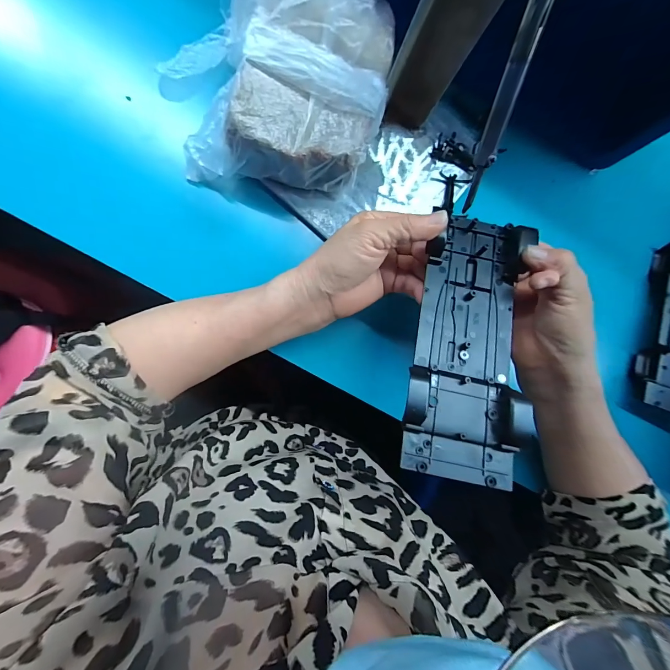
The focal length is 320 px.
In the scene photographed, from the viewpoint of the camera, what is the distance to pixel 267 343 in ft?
0.896

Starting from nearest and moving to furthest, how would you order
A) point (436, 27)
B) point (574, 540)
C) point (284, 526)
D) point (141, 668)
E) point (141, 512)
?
1. point (141, 668)
2. point (141, 512)
3. point (284, 526)
4. point (436, 27)
5. point (574, 540)

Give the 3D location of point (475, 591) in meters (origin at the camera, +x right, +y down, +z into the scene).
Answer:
(0.109, 0.198, 0.250)

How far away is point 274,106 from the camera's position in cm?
26.0

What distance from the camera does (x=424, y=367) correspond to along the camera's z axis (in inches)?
8.80

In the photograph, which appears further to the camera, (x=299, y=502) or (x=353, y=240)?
(x=299, y=502)

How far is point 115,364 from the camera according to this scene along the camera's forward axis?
230 mm

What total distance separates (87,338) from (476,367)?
11.13 inches

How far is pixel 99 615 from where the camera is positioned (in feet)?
0.484

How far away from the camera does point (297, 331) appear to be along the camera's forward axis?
27.1 centimetres

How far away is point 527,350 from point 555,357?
0.023 m

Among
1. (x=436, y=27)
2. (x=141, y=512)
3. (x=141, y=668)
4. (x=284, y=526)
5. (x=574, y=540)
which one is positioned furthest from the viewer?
(x=574, y=540)

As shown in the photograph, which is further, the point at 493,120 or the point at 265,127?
the point at 265,127

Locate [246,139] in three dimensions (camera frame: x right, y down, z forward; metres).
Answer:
(-0.071, -0.158, 0.261)

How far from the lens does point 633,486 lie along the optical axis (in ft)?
0.918

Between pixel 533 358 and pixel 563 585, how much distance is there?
0.200 metres

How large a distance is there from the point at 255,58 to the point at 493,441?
0.333 m

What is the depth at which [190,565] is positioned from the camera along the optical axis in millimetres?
190

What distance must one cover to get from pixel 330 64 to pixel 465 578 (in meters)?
0.419

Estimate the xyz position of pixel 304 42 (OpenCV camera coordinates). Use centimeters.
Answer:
(-2.4, -22.8, 25.2)

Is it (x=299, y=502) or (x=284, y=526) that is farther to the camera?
(x=299, y=502)

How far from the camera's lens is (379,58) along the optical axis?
0.276m

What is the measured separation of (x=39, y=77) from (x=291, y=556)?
57.8cm
